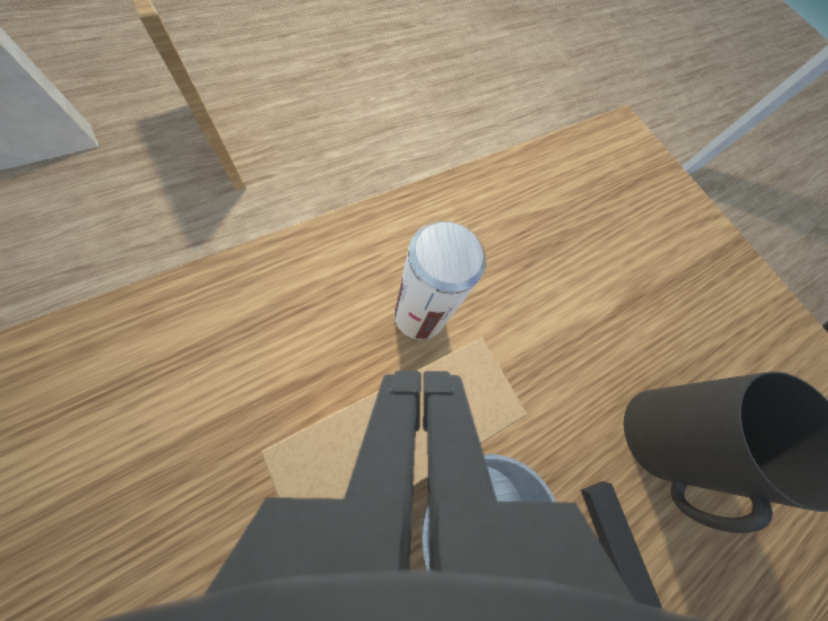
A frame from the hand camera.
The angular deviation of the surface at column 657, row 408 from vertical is 1°.
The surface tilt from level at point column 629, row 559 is 0°.
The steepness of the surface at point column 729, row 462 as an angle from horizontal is 89°.
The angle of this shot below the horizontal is 69°.
